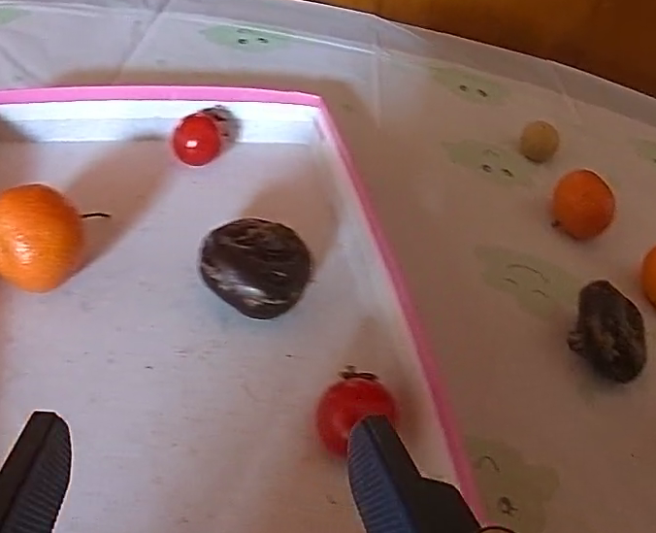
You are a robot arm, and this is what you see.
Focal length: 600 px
- Let me check the distance from the surface at (396,417) to the surface at (214,305). Use cm.
= 8.5
- Which has the larger distance to the camera, the surface at (70,243) or the surface at (214,305)?
= surface at (214,305)
- The surface at (172,235) — depth? Use cm.
= 25.1
- Could you estimate how far the surface at (41,322) is from the camera? Use cm.
= 20.5
- Okay, how far behind the surface at (396,417) does the surface at (357,93) sit? Use cm.
= 18.5
- Tell me how far into the scene the surface at (322,331) sits, measured from the camera. Use cm.
= 23.5
- Please give distance of the surface at (357,93) from the surface at (41,322). Use cm.
= 25.5
